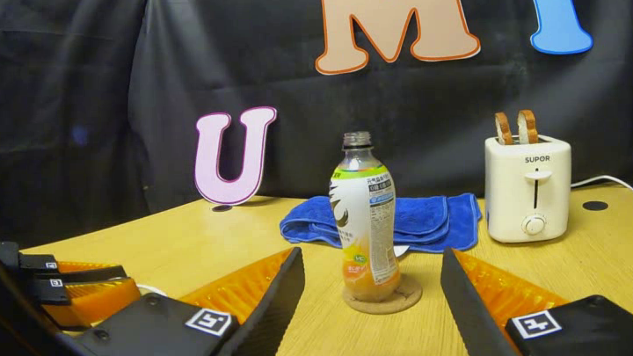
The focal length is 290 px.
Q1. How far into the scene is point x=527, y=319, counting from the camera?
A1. Around 63 mm.

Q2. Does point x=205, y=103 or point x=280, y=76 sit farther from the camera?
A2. Point x=205, y=103.

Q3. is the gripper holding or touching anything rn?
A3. No, the jaws are open and empty.

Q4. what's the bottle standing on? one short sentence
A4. The bottle is standing on a round tan coaster.

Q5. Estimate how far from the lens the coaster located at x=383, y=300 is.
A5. Around 290 mm.

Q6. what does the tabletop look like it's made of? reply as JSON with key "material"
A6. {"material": "wood"}

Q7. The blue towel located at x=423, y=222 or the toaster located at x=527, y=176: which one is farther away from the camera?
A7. The blue towel.

